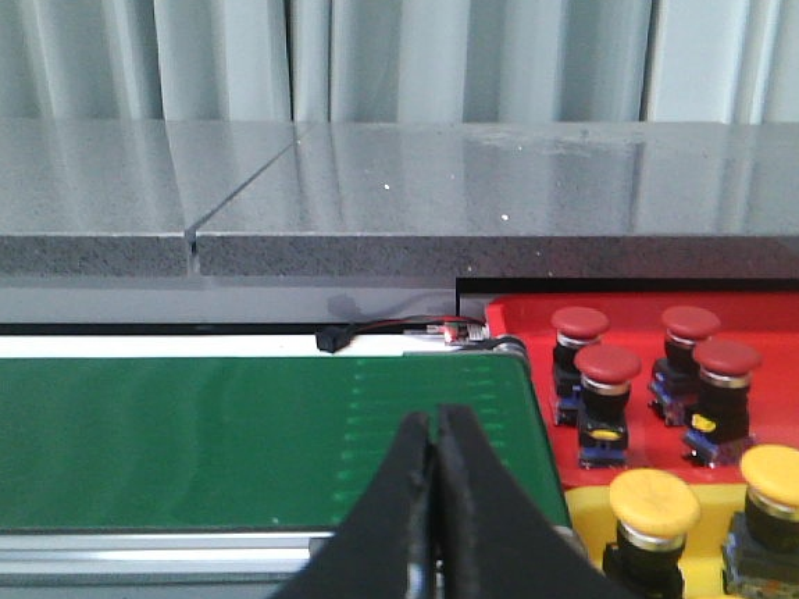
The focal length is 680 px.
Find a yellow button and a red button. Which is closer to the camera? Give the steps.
Yellow button: pixel (651, 501), depth ≈ 28.6 cm
Red button: pixel (610, 364), depth ≈ 39.9 cm
Compare the depths: 28.6 < 39.9
Closer: yellow button
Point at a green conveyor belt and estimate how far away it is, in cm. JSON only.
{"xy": [268, 444], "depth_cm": 34.1}
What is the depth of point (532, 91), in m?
1.148
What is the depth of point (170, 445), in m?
0.340
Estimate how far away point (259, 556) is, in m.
0.286
